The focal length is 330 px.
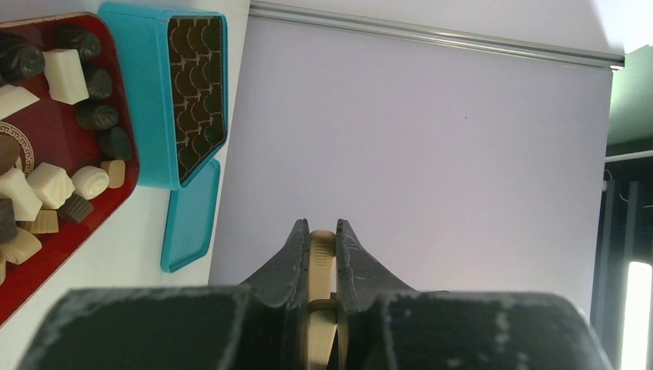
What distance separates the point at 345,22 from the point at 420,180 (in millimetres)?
423

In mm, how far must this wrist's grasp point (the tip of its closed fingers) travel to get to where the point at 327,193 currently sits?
643

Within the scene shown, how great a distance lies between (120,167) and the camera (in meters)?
0.32

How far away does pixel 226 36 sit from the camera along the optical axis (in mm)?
450

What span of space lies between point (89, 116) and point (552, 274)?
957 millimetres

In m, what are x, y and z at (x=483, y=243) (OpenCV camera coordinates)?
(0.379, 0.139, 0.801)

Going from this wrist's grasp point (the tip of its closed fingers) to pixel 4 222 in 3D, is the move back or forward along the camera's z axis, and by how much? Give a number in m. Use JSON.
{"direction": "forward", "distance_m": 0.049}

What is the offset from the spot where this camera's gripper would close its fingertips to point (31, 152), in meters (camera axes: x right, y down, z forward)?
(-0.208, -0.042, 0.082)

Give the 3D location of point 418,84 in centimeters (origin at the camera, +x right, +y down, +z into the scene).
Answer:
(22.3, -25.2, 81.3)

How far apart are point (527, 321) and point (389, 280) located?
5.0cm

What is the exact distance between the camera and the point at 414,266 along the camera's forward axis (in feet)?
2.60

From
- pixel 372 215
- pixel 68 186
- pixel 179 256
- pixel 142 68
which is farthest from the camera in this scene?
pixel 372 215

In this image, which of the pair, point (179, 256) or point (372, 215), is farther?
point (372, 215)

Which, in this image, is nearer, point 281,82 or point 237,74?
point 237,74

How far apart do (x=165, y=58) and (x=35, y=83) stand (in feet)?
0.32

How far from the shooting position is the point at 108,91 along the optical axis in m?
0.28

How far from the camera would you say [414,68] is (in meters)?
0.81

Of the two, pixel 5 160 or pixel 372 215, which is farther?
pixel 372 215

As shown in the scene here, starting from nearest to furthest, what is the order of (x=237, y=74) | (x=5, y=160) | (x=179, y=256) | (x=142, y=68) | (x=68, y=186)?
1. (x=5, y=160)
2. (x=68, y=186)
3. (x=142, y=68)
4. (x=179, y=256)
5. (x=237, y=74)

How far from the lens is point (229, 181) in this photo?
783 mm

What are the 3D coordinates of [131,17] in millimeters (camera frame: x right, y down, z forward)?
(-170, -146, 282)

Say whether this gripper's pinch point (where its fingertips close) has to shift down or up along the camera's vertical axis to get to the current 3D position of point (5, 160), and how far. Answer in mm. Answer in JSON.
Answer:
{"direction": "up", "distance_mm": 33}

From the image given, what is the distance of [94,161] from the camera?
11.68 inches

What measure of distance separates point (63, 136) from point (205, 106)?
0.676ft

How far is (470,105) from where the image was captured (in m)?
0.81

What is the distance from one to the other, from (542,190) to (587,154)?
0.496ft

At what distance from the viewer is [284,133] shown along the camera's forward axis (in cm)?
79.5
